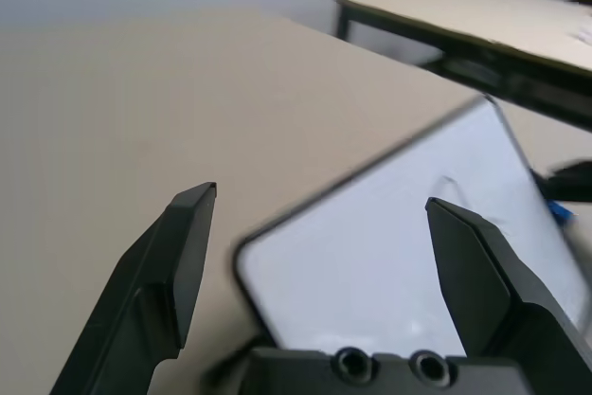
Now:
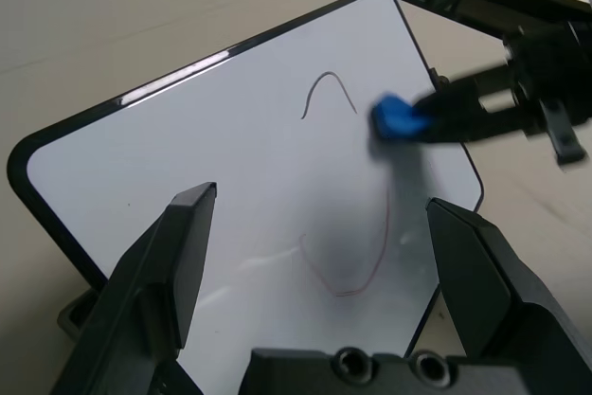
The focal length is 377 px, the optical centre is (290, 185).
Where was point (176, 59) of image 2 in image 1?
[281, 144]
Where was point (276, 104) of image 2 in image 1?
[405, 207]
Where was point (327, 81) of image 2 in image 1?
[444, 185]
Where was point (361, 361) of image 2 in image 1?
on the gripper
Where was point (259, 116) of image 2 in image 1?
[392, 217]
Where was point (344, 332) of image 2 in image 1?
out of view
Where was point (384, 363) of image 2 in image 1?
on the gripper
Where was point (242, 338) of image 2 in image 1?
out of view
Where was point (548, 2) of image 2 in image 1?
out of view
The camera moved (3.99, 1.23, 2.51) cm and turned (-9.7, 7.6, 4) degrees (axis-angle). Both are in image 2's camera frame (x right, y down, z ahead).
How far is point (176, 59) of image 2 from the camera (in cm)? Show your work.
In image 1: (281, 144)
Lens distortion: small
Corrected for the turn = (281, 144) rotated by (9.7, -7.6, -4) degrees = (224, 79)
Shift in x = 224 - 176 = 48 px
Pixels from centre = 224 - 290 = -66 px
Depth = (focal length * move right - pixels from centre * move ahead) / shift = (377 * 3.99 - (-66) * 2.51) / 48 = (1504.23 - (-165.66)) / 48 = 1669.89 / 48 = 34.8 cm
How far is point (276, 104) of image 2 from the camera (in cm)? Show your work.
In image 1: (405, 207)
Lens distortion: small
Corrected for the turn = (405, 207) rotated by (9.7, -7.6, -4) degrees = (352, 137)
Shift in x = 352 - 276 = 76 px
Pixels from centre = 352 - 290 = 62 px
Depth = (focal length * move right - pixels from centre * move ahead) / shift = (377 * 3.99 - 62 * 2.51) / 76 = (1504.23 - 155.62) / 76 = 1348.61 / 76 = 17.7 cm
